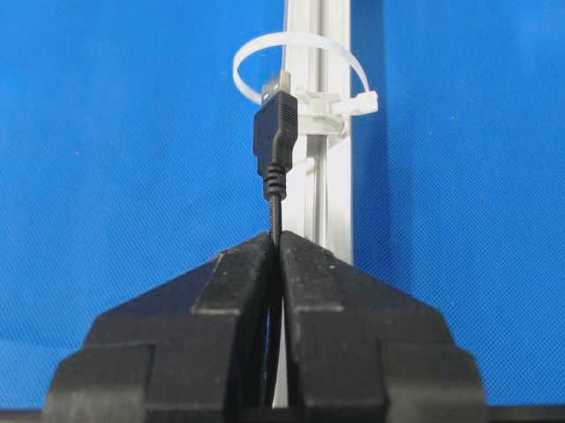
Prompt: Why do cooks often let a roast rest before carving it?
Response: Resting helps the meat hold on to more of its juices when it is sliced.

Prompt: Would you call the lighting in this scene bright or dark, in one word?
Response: Bright

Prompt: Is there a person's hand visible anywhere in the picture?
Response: No, there isn't.

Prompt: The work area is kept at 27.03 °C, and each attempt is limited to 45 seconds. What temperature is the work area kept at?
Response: 27.03 °C

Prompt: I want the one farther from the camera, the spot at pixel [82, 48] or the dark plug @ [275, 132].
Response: spot at pixel [82, 48]

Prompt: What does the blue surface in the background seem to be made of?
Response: It looks like a woven fabric.

